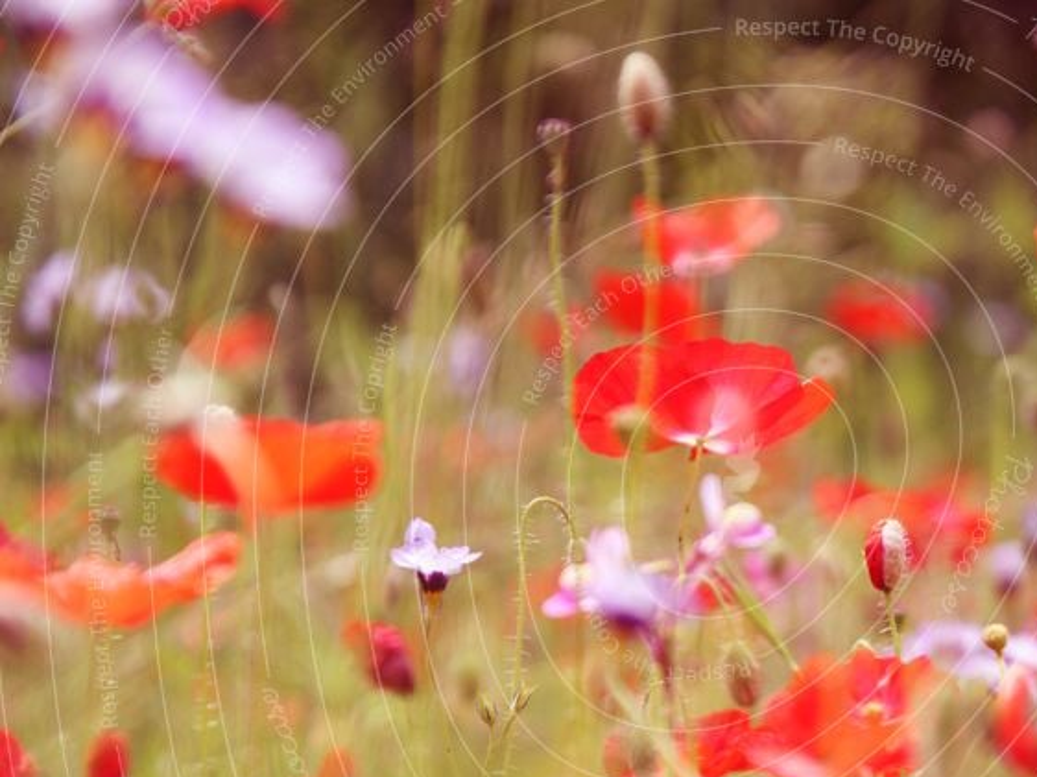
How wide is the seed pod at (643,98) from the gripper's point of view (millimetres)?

~13 millimeters.

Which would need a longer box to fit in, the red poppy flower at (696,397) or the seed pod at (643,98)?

The red poppy flower.

